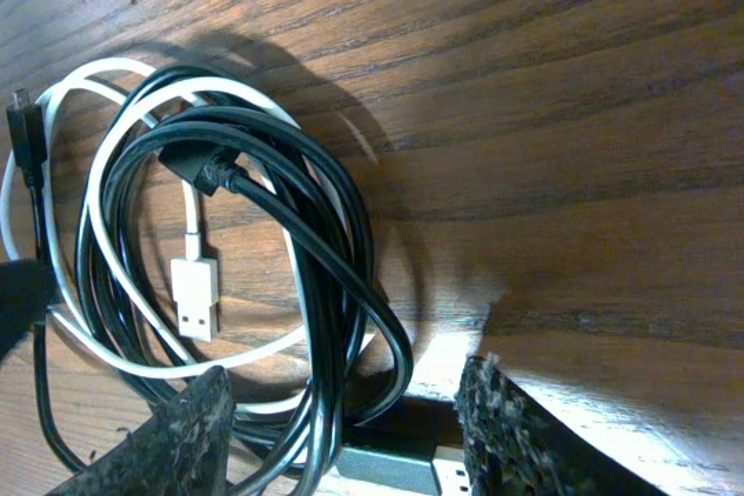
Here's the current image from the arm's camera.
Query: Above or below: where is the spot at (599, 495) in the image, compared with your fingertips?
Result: below
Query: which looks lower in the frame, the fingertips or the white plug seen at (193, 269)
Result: the fingertips
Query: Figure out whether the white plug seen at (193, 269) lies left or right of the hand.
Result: left
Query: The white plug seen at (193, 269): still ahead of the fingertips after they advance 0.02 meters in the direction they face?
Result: yes
